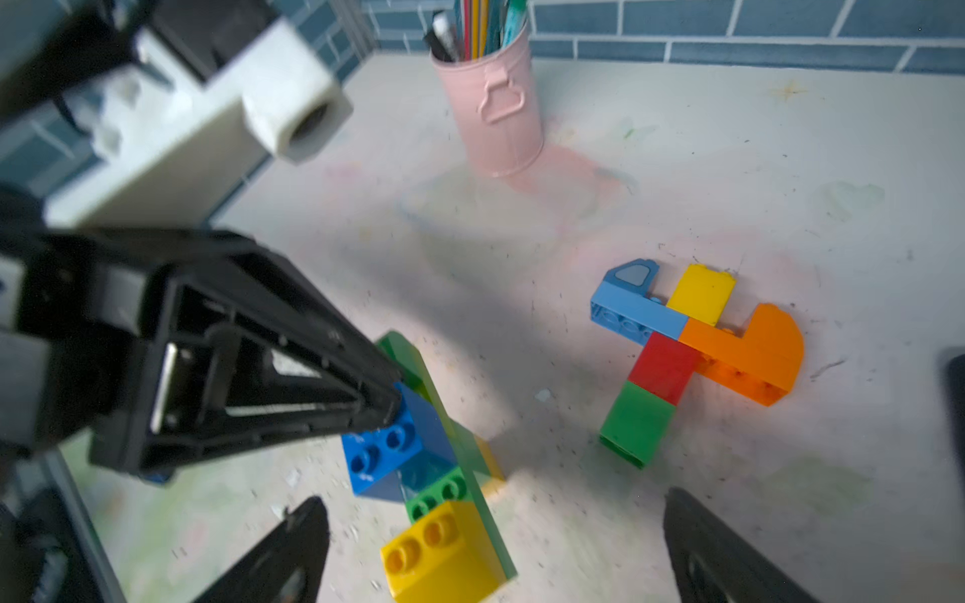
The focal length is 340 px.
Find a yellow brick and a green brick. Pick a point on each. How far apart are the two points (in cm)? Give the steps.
Yellow brick: pixel (440, 562), depth: about 11.6 cm
Green brick: pixel (638, 419), depth: about 21.3 cm
Offset in the image plane: about 11.2 cm
Depth offset = 21.3 - 11.6 = 9.7 cm
Total distance = sqrt(offset in the image plane^2 + depth offset^2) = sqrt(11.2^2 + 9.7^2) = 14.8 cm
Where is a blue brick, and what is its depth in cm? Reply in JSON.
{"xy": [581, 23], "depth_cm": 45.8}
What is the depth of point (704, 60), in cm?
41.3
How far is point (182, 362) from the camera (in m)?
0.102
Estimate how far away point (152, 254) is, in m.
0.094
